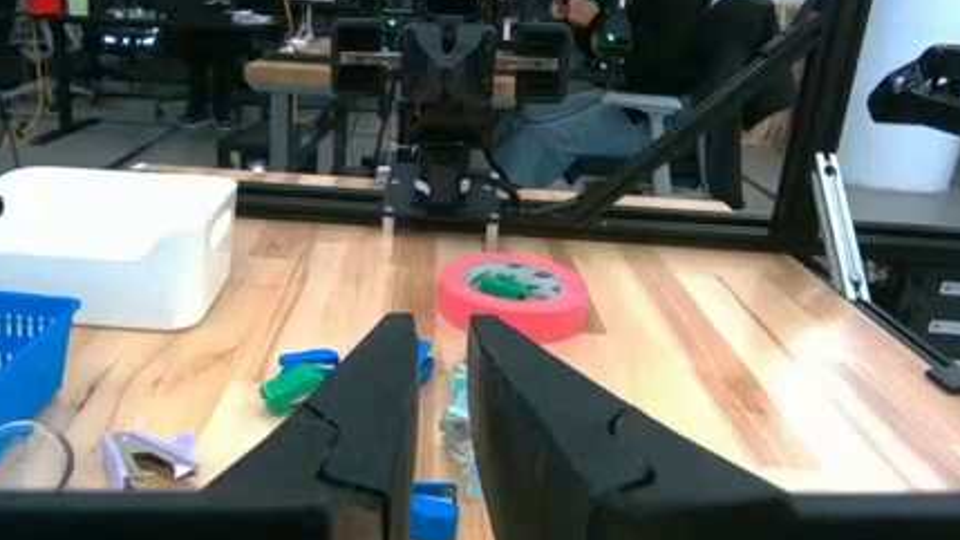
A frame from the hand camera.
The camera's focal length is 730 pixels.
Question: What's the forward offset of the red-pink tape roll at x=549, y=319 from the fingertips along the tool axis?
Answer: 0.379m

Question: distance left right from fingers to the red-pink tape roll at x=549, y=319?
Answer: 0.114m right

